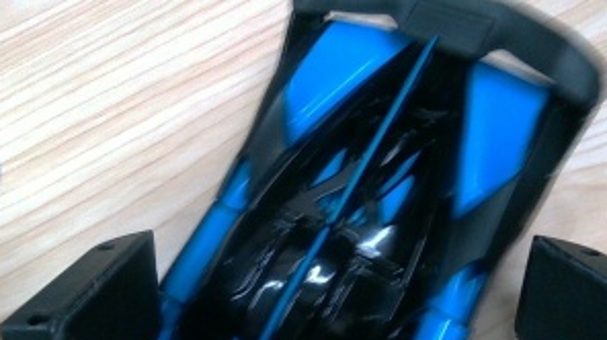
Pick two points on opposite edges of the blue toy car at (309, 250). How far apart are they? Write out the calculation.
Real size ≈ 5.3 cm
Edge pixels: (214, 205), (467, 326)
Size in the image = sqrt((467 - 214)^2 + (326 - 205)^2) = 280 px
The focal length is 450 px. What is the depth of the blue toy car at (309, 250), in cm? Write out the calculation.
Depth = focal length * real size / size in the image = 450 * 5.3 / 280 = 8.5 cm
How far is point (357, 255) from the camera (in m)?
0.081
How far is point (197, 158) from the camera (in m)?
0.135
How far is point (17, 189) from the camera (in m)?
0.146
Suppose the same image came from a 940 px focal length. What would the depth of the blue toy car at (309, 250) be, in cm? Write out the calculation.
Depth = focal length * real size / size in the image = 940 * 5.3 / 280 = 17.8 cm
